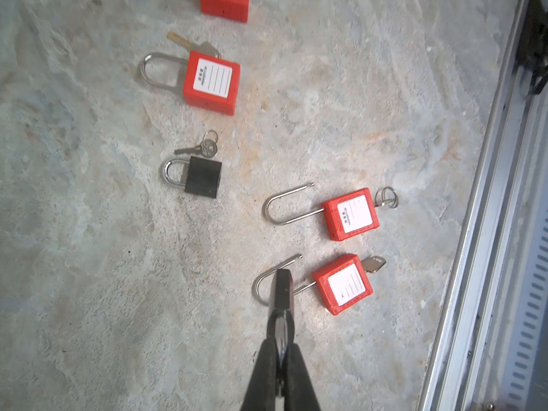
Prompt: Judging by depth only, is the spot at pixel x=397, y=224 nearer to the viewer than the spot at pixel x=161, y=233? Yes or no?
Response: No

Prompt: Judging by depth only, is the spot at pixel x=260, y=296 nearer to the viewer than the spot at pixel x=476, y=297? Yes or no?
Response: Yes

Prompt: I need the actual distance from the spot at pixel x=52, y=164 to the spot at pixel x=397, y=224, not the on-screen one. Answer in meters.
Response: 0.336 m

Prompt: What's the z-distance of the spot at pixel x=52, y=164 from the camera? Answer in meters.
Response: 0.201 m

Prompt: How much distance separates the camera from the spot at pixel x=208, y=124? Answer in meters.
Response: 0.228 m

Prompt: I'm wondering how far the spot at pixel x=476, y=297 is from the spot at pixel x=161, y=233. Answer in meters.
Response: 0.350 m

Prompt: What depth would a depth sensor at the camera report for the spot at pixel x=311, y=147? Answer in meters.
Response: 0.244 m

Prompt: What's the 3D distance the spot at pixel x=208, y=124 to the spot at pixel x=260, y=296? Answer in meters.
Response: 0.164 m

